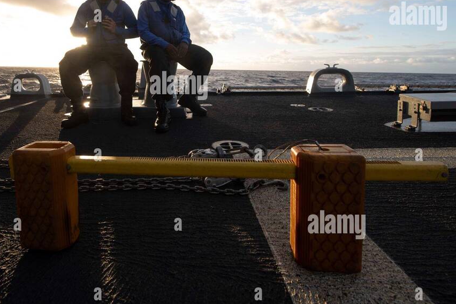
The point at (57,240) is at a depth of 1.25 meters.
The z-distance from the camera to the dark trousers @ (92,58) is 3.09 meters.
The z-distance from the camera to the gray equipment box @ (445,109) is 2.51 meters.
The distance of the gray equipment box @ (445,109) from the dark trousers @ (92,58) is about 2.71 meters.
